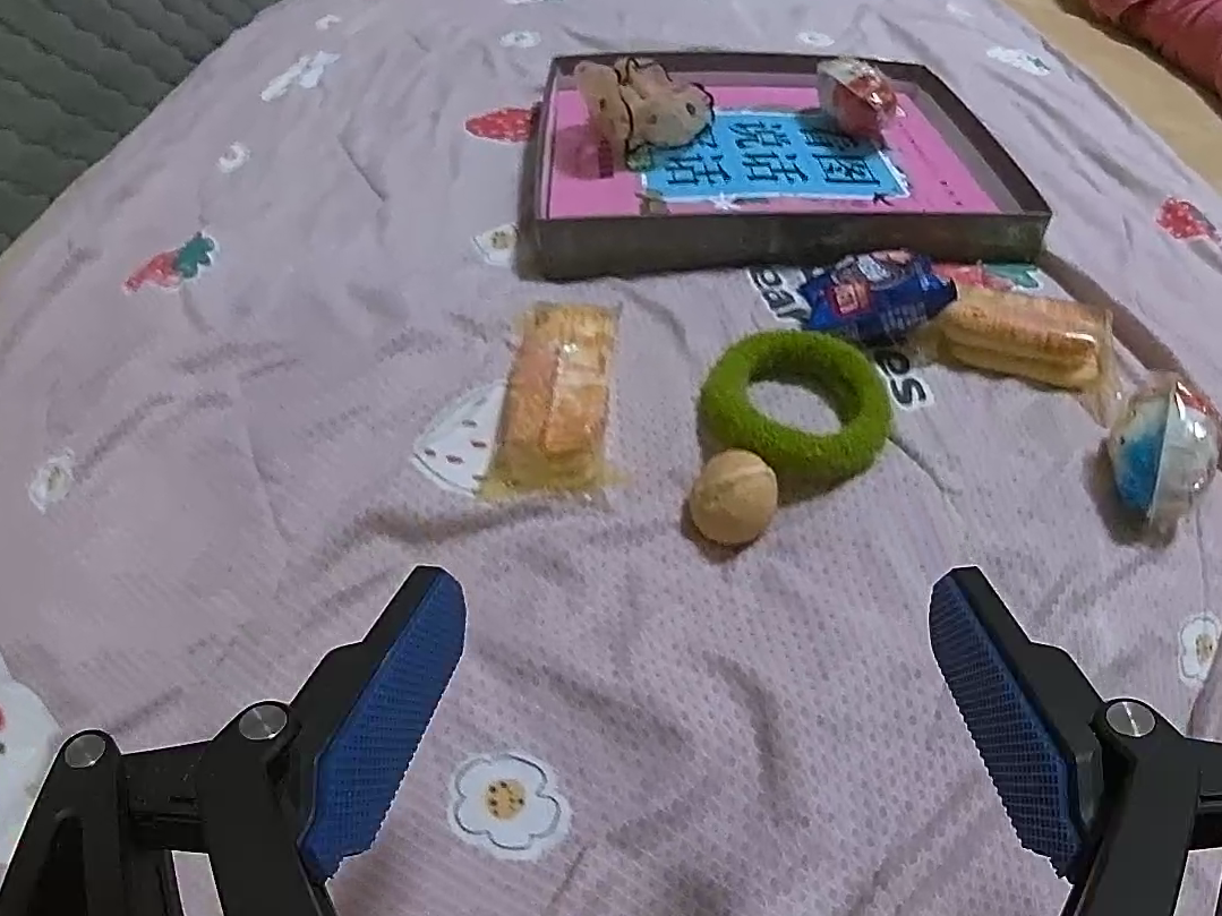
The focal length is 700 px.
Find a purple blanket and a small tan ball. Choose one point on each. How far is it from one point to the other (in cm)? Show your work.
Purple blanket: at (699, 825), depth ≈ 17.3 cm
Small tan ball: at (736, 488), depth ≈ 24.2 cm
Difference across the image ≈ 9.2 cm
Depth difference = 24.2 - 17.3 = 6.9 cm
Total distance = sqrt(difference across the image^2 + depth difference^2) = sqrt(9.2^2 + 6.9^2) = 11.5 cm
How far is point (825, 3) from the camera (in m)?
0.67
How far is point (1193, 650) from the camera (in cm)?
21.1
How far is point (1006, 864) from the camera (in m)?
0.16
